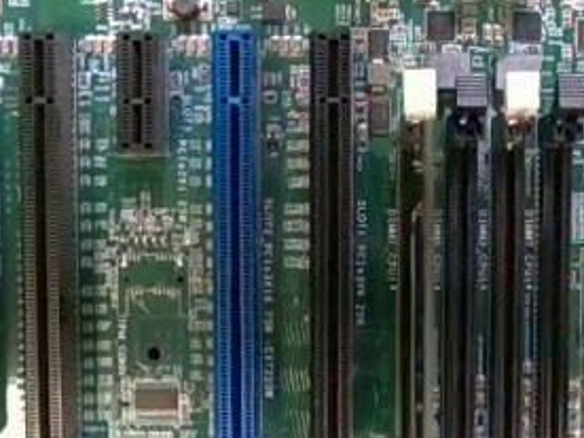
How far is the ram @ (417, 329) from where the picture was taken? Answer: 7.1 in
I need the actual distance from the ram @ (417, 329) to pixel (278, 174), not the on-screen one. Answer: 1.8 in
How far is pixel (278, 174) from where the picture was taken? Answer: 7.2 in
Compute the norm of the vector from pixel (195, 269) to pixel (460, 286). Answer: 2.3 in
